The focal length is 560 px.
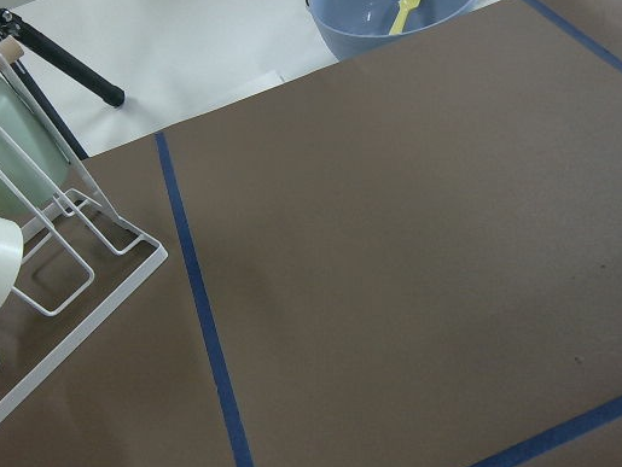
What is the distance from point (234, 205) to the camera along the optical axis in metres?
0.465

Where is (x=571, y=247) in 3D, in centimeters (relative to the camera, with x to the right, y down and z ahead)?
(17.7, 1.0, 37.7)

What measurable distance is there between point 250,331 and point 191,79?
50.3cm

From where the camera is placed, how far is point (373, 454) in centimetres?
32.0

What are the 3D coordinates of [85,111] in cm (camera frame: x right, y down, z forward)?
(-31.2, -16.9, 78.3)

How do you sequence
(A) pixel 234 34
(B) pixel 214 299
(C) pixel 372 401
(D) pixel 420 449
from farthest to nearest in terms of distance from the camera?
(A) pixel 234 34 → (B) pixel 214 299 → (C) pixel 372 401 → (D) pixel 420 449

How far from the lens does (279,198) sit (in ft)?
1.511

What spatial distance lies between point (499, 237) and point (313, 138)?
189 mm

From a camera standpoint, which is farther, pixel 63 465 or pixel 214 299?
pixel 214 299

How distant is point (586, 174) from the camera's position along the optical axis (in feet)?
1.358

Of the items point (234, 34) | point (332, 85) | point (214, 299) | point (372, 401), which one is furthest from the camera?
point (234, 34)

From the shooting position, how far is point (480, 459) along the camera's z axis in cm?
30.7

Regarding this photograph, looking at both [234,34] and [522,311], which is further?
[234,34]

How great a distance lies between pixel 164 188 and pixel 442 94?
0.854ft

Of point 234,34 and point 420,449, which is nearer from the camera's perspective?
point 420,449

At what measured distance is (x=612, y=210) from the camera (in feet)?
1.276

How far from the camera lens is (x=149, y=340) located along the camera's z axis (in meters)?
0.399

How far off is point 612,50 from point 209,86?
1.607 ft

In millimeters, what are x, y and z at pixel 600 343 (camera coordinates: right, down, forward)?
(174, 66, 333)

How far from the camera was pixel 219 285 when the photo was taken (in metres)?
0.417

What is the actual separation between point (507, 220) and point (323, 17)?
1.221 ft

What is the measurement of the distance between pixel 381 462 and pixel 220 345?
0.133m

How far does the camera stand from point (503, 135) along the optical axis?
0.455 meters
